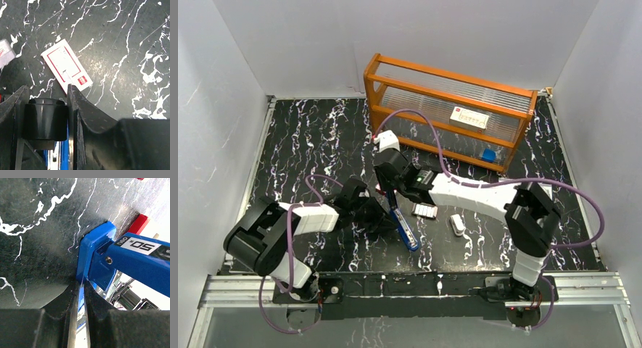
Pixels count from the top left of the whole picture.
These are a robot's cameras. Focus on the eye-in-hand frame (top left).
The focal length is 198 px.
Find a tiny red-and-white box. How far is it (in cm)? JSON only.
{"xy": [67, 67], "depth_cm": 25.6}
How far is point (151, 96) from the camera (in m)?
0.26
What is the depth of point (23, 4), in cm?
28.1
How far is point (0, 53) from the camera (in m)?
0.21
